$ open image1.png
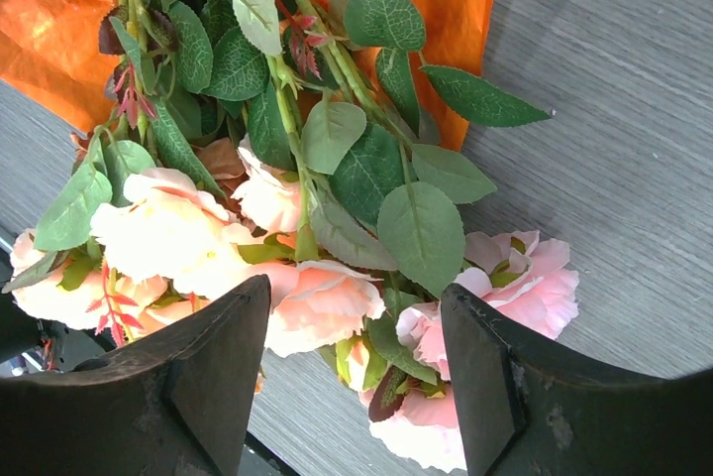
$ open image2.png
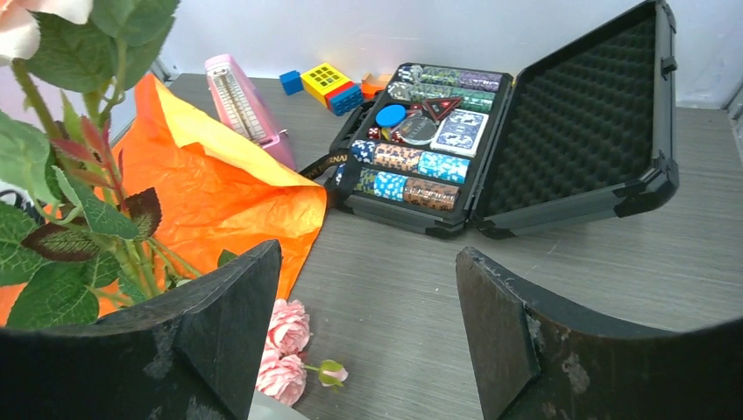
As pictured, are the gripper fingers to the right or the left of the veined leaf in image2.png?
right
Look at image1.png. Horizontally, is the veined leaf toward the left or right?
right
